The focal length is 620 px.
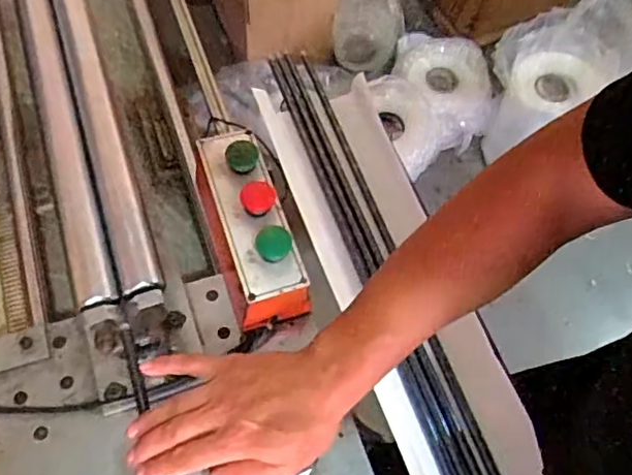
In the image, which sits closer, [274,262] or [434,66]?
[274,262]

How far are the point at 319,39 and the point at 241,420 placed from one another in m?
1.54

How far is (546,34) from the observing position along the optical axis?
64.67 inches

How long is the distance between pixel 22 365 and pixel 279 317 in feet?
0.97

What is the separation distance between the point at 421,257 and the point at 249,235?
0.874 ft

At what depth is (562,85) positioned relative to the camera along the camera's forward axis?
160.9 cm

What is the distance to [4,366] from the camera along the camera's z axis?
709 millimetres

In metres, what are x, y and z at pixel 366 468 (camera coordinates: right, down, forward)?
(0.055, 0.253, 0.689)

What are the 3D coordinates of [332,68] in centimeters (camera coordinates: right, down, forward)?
(5.1, -53.9, 197.1)

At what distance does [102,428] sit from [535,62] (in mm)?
1426

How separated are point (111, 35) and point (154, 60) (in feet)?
0.30

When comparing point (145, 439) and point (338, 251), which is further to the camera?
point (338, 251)

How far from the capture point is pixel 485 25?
212.8 cm

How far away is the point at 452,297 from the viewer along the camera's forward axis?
0.49m

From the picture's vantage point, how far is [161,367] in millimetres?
523

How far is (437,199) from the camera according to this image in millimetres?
1874

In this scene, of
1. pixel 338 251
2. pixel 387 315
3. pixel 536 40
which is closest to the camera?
pixel 387 315

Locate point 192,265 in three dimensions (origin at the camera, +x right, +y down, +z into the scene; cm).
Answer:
(-17.5, 4.0, 88.2)

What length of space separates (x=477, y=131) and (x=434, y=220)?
1.39 m

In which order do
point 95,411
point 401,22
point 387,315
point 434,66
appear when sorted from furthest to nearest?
point 401,22, point 434,66, point 95,411, point 387,315

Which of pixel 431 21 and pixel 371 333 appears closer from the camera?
pixel 371 333

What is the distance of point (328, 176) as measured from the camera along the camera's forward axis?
880mm

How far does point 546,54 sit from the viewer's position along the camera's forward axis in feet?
5.40
